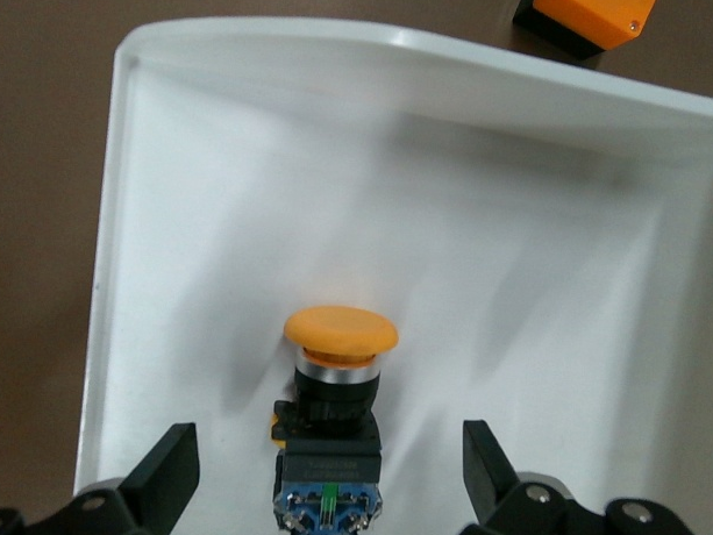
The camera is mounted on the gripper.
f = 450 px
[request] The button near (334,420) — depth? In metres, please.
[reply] 0.157
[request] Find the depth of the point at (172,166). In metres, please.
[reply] 0.148
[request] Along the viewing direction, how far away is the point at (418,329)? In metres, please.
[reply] 0.176
